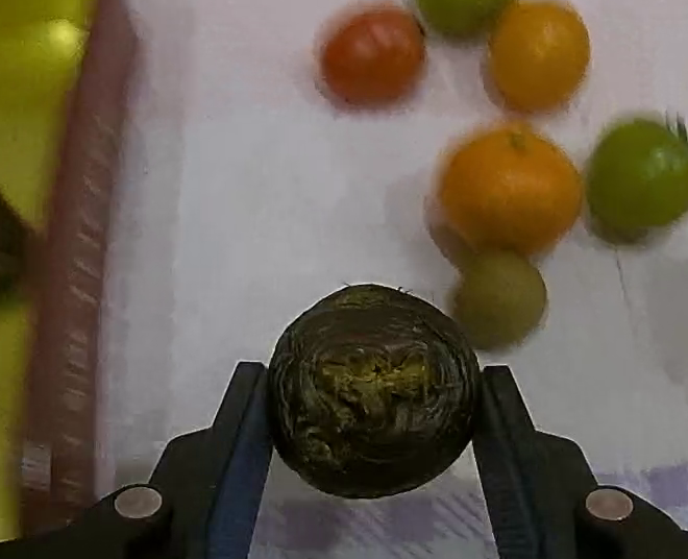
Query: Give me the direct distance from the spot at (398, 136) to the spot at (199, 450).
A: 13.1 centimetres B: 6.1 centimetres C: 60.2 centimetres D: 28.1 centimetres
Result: A: 13.1 centimetres
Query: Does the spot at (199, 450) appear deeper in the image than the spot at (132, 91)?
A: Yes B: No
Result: B: No
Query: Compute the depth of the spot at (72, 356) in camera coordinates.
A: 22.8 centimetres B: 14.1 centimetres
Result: B: 14.1 centimetres
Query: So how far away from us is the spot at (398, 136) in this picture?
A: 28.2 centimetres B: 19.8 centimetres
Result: B: 19.8 centimetres
